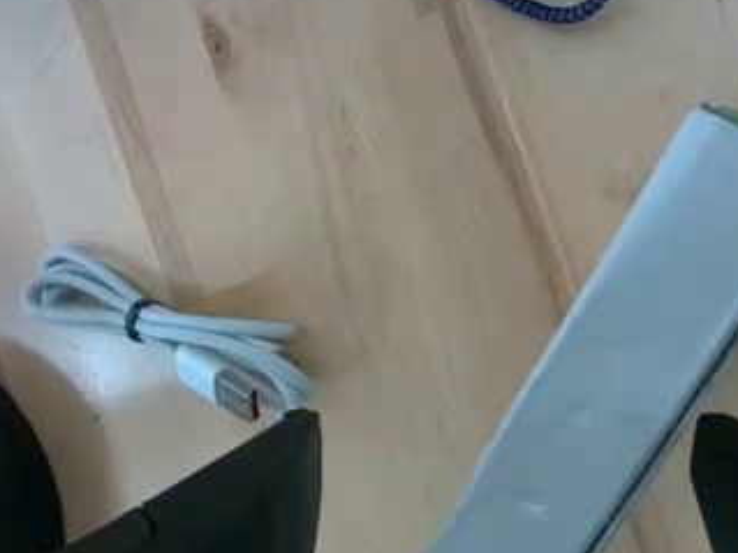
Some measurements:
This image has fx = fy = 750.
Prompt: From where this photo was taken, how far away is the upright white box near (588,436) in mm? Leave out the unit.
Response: 72

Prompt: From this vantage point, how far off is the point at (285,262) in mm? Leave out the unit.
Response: 225

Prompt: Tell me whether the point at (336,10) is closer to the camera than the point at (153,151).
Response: Yep.

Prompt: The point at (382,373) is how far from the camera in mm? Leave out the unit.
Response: 214

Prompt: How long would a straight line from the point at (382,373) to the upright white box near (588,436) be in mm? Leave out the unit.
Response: 144

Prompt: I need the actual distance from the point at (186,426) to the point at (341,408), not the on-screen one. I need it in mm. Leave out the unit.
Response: 60

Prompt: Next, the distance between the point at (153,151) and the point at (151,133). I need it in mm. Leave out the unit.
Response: 6

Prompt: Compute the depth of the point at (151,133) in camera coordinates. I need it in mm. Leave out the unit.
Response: 243

